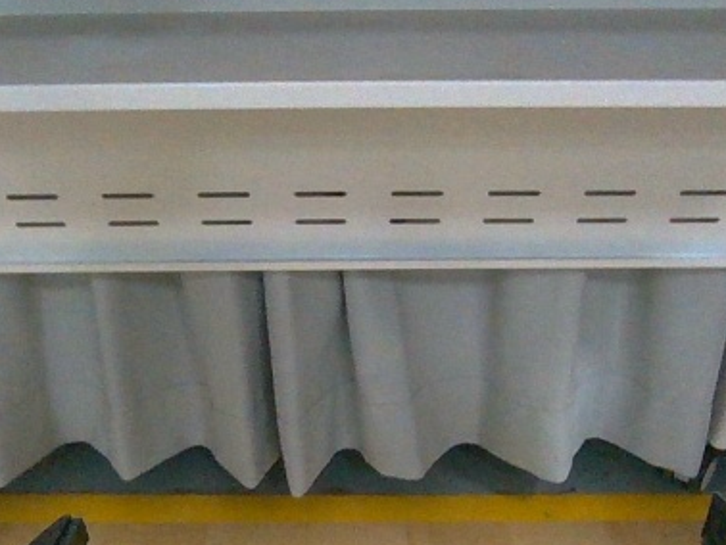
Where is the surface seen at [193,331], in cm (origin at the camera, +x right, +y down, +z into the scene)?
(-19.2, 6.6, 85.3)

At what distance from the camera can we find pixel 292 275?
76.5 centimetres

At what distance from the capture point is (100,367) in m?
0.862

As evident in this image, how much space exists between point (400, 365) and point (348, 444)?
0.121 meters

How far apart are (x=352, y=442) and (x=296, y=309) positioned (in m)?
0.209

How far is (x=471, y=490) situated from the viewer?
0.937 meters

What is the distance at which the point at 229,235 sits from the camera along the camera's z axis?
2.486 ft

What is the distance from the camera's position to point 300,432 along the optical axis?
83.0cm

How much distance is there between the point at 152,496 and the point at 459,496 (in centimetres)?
37.7

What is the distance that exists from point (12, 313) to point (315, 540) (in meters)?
0.425

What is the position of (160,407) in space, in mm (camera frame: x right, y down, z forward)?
(-237, 158, 872)

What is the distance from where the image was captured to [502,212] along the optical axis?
0.752m

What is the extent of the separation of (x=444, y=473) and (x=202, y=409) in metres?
0.315

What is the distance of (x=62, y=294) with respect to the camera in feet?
2.720

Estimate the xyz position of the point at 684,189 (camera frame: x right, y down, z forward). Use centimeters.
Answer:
(29.7, -7.6, 74.2)

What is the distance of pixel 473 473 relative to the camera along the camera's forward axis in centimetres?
96.0

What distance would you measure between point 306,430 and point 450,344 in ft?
0.656

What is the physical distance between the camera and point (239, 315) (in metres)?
0.796
